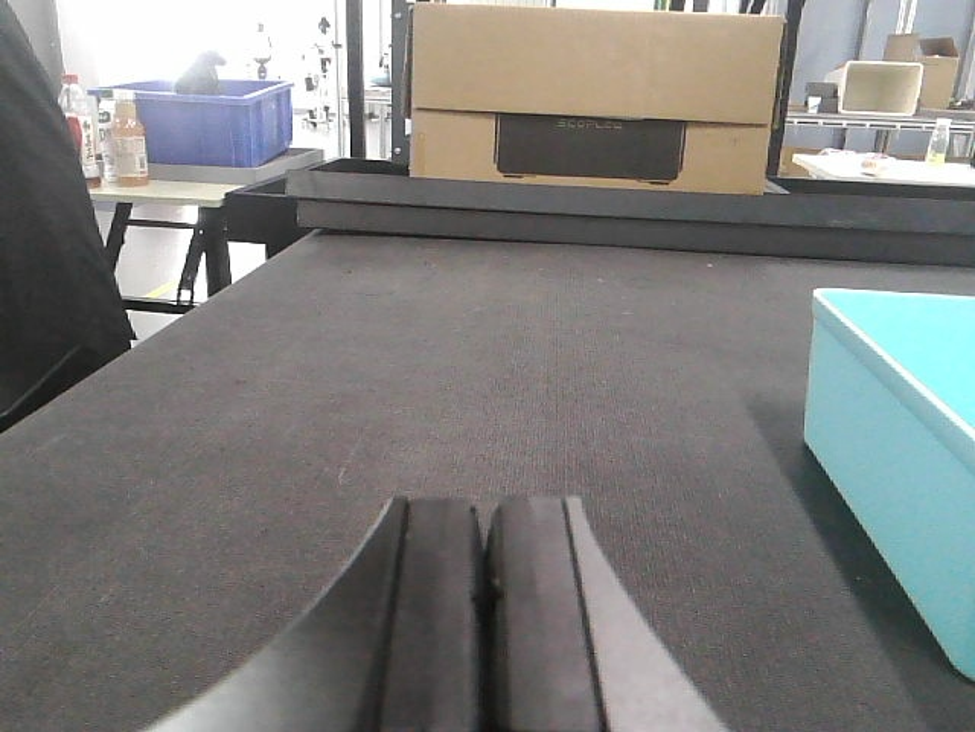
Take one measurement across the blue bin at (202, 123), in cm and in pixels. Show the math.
Real span ≈ 13.9 cm
Opposite edges: (202, 95), (202, 163)
Apparent span = 163 - 95 = 68 px
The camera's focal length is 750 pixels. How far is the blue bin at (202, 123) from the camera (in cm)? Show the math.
Distance = focal length · real span / apparent span = 750 · 13.9 / 68 = 153.3 cm
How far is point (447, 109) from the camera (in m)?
0.984
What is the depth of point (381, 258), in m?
0.924
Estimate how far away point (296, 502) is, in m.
0.413
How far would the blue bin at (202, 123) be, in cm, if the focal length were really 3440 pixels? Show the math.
Distance = focal length · real span / apparent span = 3440 · 13.9 / 68 = 703.2 cm
